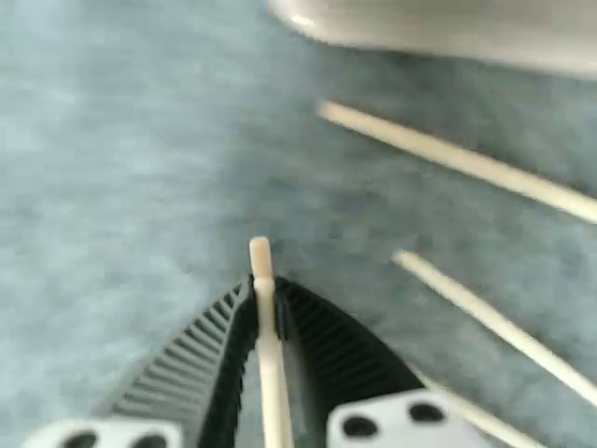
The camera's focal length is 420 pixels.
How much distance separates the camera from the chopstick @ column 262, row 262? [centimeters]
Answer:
12.7 centimeters
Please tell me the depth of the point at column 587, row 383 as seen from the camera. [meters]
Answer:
0.147 meters
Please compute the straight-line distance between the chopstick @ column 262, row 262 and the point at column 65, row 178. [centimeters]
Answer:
6.3 centimeters
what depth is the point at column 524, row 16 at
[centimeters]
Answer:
11.3 centimeters
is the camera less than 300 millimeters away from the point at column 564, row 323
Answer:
yes
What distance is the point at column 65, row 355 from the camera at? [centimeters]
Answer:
14.3 centimeters
